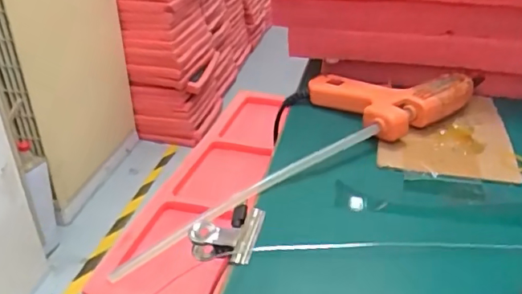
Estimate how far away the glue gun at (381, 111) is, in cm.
46.1
